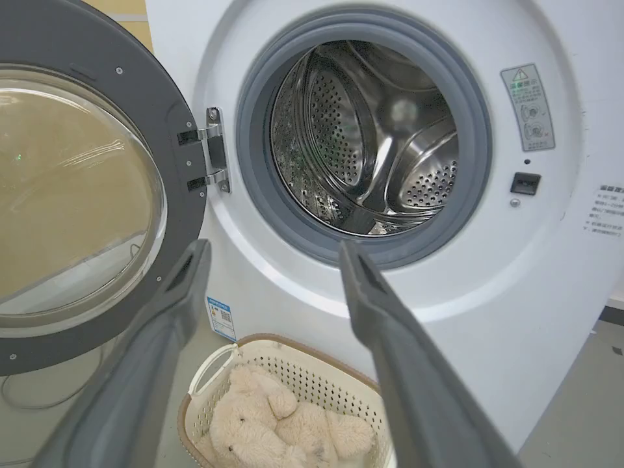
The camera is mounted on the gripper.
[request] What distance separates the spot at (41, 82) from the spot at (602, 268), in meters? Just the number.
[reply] 0.605
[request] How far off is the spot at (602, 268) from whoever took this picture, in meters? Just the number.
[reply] 0.336
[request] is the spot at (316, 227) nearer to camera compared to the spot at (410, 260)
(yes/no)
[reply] No
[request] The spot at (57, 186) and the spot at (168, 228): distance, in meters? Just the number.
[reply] 0.165
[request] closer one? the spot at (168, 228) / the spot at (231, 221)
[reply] spot at (168, 228)
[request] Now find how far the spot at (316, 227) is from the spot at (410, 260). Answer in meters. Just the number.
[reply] 0.177
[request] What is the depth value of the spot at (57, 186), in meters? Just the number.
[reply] 0.326
